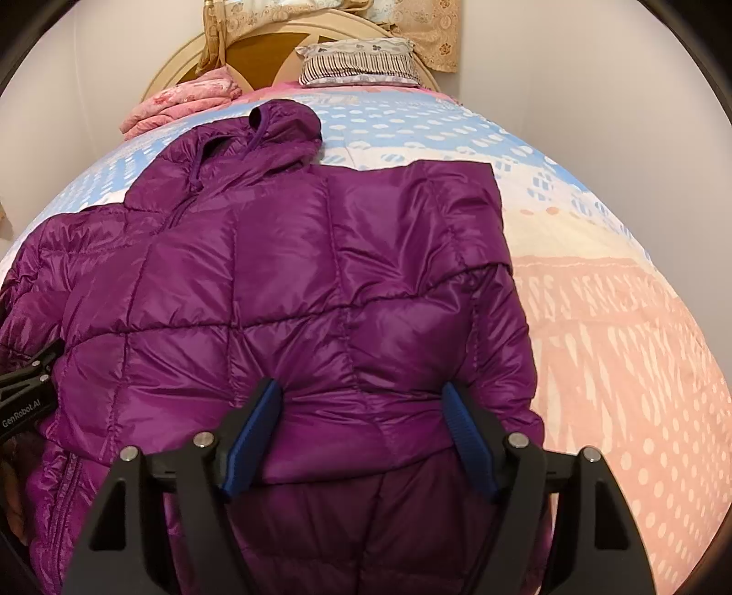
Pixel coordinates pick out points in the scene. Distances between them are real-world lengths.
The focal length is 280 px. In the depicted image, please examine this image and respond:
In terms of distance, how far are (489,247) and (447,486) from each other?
3.81 inches

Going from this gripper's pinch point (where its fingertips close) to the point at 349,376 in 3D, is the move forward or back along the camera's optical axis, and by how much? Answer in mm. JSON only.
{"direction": "back", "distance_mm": 31}

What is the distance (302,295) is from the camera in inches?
4.72

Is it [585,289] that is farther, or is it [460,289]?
[585,289]

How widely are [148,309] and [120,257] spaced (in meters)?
0.080

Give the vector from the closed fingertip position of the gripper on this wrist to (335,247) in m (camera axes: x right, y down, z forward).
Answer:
(-0.012, -0.068, 0.006)

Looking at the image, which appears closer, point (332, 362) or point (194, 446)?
point (194, 446)

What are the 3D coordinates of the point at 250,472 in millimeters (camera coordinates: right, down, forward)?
(-32, 48, 70)

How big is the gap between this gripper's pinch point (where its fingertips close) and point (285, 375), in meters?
0.040

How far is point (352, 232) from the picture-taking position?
13.6cm

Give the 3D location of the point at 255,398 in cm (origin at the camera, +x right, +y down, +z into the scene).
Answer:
(-3.5, 2.9, 8.9)

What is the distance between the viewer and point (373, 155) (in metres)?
0.286

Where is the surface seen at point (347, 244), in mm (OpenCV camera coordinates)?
(-4, -32, 132)

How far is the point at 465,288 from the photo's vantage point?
0.105 m

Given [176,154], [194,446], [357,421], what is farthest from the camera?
[176,154]

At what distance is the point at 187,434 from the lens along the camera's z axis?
0.270 ft

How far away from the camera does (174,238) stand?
0.496 feet

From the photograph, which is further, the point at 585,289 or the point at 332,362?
the point at 585,289

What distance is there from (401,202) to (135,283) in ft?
0.515

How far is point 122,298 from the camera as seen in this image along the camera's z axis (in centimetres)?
11.9

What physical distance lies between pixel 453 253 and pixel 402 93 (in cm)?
96.1

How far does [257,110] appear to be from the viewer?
279mm

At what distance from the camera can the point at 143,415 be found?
84 millimetres

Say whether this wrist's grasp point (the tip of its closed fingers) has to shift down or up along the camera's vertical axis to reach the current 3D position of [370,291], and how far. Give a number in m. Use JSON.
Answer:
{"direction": "up", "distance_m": 0.045}

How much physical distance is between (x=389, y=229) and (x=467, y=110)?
80.5 cm

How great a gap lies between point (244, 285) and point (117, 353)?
7.9 centimetres

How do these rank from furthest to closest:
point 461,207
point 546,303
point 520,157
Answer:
point 520,157, point 546,303, point 461,207
